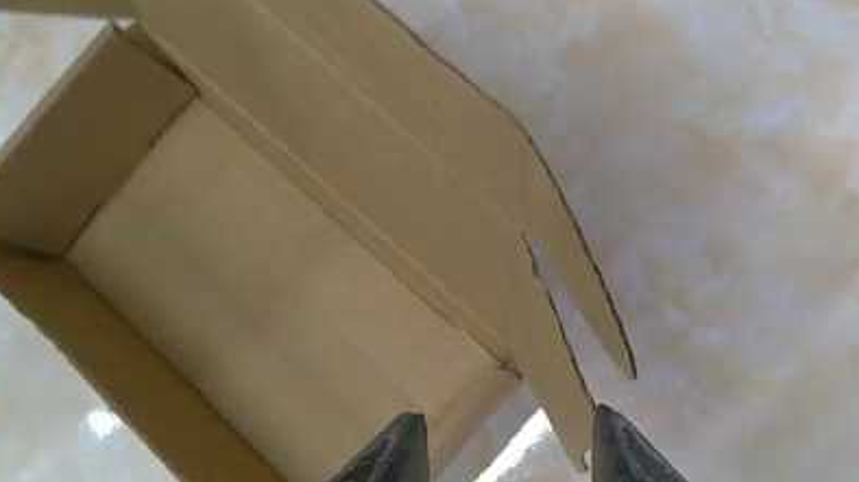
- the plain brown thin cardboard box at (267, 221) along-axis offset from the jaw tips: 6.5 inches
- sideways alignment to the plain brown thin cardboard box at (267, 221): left by 4.0 inches
